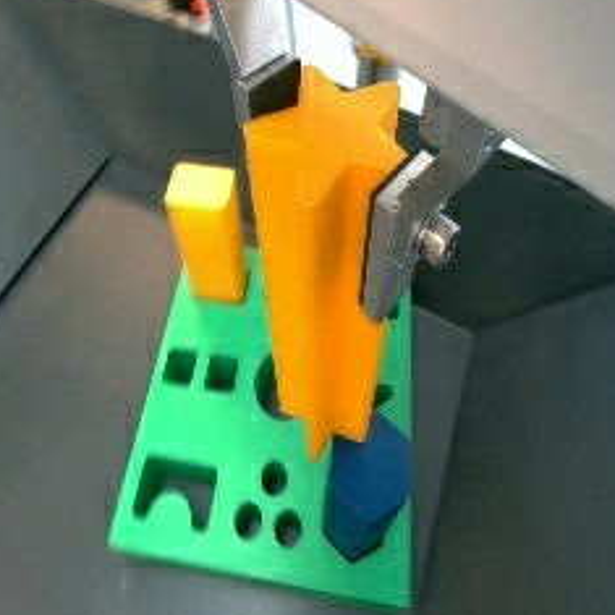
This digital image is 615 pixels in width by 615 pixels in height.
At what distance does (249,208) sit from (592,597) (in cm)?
41.5

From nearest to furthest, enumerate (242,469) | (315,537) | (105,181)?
(315,537), (242,469), (105,181)

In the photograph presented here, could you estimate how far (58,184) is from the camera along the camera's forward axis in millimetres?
507

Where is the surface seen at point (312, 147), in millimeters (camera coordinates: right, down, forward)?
(2, -39, 133)

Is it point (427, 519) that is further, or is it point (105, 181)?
point (105, 181)

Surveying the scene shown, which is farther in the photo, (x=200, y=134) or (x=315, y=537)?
(x=200, y=134)

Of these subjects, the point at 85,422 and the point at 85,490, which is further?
the point at 85,422

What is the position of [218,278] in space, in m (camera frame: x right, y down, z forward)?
(-0.081, -0.020, 0.374)

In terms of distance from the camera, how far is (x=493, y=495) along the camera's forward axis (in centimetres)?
33.4

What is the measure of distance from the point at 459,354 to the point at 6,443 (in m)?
0.459

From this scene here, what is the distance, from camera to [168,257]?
1.584 feet

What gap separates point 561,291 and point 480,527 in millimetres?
177

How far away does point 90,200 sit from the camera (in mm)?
520

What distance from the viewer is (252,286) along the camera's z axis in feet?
1.337

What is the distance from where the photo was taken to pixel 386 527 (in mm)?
260

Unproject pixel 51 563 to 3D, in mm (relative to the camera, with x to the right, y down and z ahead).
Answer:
(-222, 167, 347)

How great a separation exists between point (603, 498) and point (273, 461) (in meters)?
0.238

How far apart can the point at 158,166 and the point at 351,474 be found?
1.370ft

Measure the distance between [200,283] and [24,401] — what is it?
207 mm

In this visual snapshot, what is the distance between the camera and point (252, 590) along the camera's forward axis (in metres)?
0.340

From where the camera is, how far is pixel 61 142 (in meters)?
0.515

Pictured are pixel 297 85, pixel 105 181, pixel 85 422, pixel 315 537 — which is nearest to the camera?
pixel 297 85

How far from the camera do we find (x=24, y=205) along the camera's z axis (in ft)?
1.578
